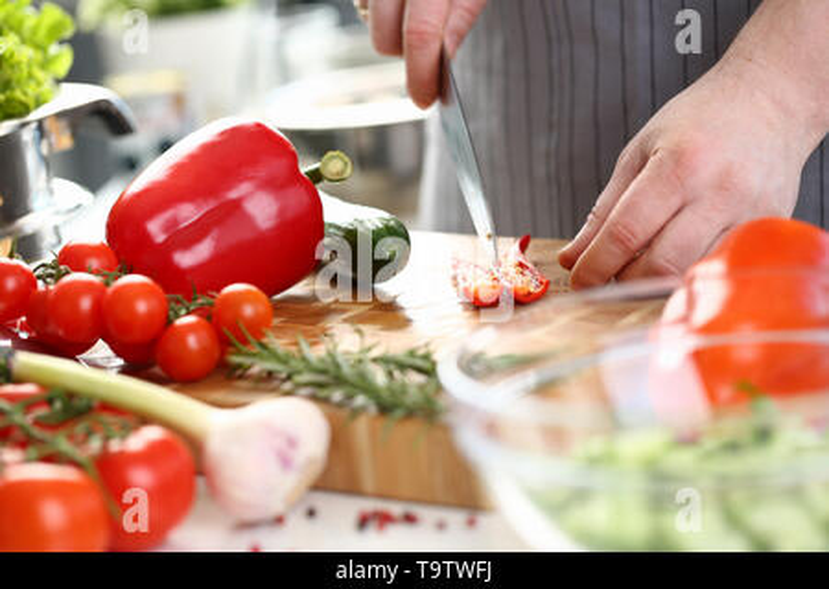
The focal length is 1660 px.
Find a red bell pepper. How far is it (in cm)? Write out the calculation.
Location: (220, 212)
Opposite edges: (107, 230), (317, 197)
Size in the image = sqrt((317 - 107)^2 + (230 - 197)^2) = 213 px
True size ≈ 9.9 cm
Distance from the camera = focal length * true size / size in the image = 1660 * 9.9 / 213 = 77.2 cm
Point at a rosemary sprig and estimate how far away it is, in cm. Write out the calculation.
Location: (347, 376)
Opposite edges: (227, 356), (439, 392)
Size in the image = sqrt((439 - 227)^2 + (392 - 356)^2) = 215 px
True size ≈ 8.3 cm
Distance from the camera = focal length * true size / size in the image = 1660 * 8.3 / 215 = 64.1 cm
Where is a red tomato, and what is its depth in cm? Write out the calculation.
Location: (148, 485)
Opposite edges: (140, 549), (153, 426)
Size in the image = sqrt((153 - 140)^2 + (549 - 426)^2) = 124 px
True size ≈ 4.3 cm
Distance from the camera = focal length * true size / size in the image = 1660 * 4.3 / 124 = 57.6 cm
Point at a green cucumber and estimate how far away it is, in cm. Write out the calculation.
Location: (363, 242)
Opposite edges: (323, 214), (402, 269)
Size in the image = sqrt((402 - 323)^2 + (269 - 214)^2) = 96 px
True size ≈ 4.6 cm
Distance from the camera = focal length * true size / size in the image = 1660 * 4.6 / 96 = 79.5 cm
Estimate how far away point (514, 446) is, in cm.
53.0
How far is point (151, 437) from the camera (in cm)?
58.0
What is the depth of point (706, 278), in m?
0.59
